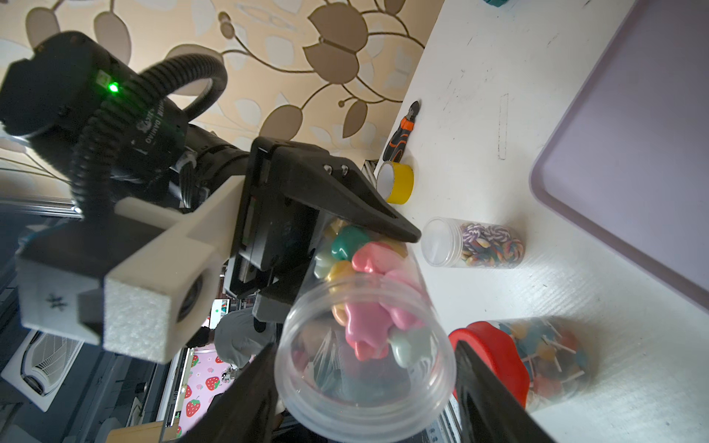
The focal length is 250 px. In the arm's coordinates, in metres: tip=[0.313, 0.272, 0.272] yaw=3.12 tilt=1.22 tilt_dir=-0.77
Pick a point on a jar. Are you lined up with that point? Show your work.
Jar: pixel (533, 353)
Where the gripper would land if it went straight down: (645, 316)
Offset right in the picture ≈ -0.050 m
Offset up in the picture ≈ -0.030 m
Picture right, in the arm's axes = (cos(yaw), sin(yaw)) = (cos(3.12), sin(3.12)) = (-1.000, 0.022)
Picture up, in the arm's axes = (-sin(yaw), cos(yaw)) = (-0.022, -1.000)
Move = offset right · picture right + offset up · picture up = -0.050 · (-1.000, 0.022) + (-0.030) · (-0.022, -1.000) = (0.051, 0.029) m
New position = tip + move = (0.313, 0.272) + (0.051, 0.029) = (0.364, 0.301) m
Distance to move = √(0.051² + 0.029²) = 0.059 m
Lined up (within 0.02 m)? 0.059 ≥ 0.02, so no
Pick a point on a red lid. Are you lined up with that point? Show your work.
Red lid: pixel (491, 343)
Where the gripper would land if it went straight down: (645, 316)
Offset right in the picture ≈ -0.059 m
Offset up in the picture ≈ -0.020 m
Picture right, in the arm's axes = (cos(yaw), sin(yaw)) = (cos(3.12), sin(3.12)) = (-1.000, 0.022)
Picture up, in the arm's axes = (-sin(yaw), cos(yaw)) = (-0.022, -1.000)
Move = offset right · picture right + offset up · picture up = -0.059 · (-1.000, 0.022) + (-0.020) · (-0.022, -1.000) = (0.059, 0.019) m
New position = tip + move = (0.313, 0.272) + (0.059, 0.019) = (0.372, 0.291) m
Distance to move = √(0.059² + 0.019²) = 0.062 m
Lined up (within 0.02 m)? 0.062 ≥ 0.02, so no
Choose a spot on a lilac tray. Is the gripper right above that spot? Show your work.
Lilac tray: pixel (621, 170)
Where the gripper would land if it went straight down: (645, 316)
Offset right in the picture ≈ 0.007 m, ignoring height (the point only appears left of the landing spot because of the viewpoint)
Offset up in the picture ≈ 0.119 m
Picture right, in the arm's axes = (cos(yaw), sin(yaw)) = (cos(3.12), sin(3.12)) = (-1.000, 0.022)
Picture up, in the arm's axes = (-sin(yaw), cos(yaw)) = (-0.022, -1.000)
Move = offset right · picture right + offset up · picture up = 0.007 · (-1.000, 0.022) + 0.119 · (-0.022, -1.000) = (-0.010, -0.119) m
New position = tip + move = (0.313, 0.272) + (-0.010, -0.119) = (0.303, 0.153) m
Distance to move = √((-0.010)² + (-0.119)²) = 0.119 m
Lined up (within 0.02 m)? 0.119 ≥ 0.02, so no
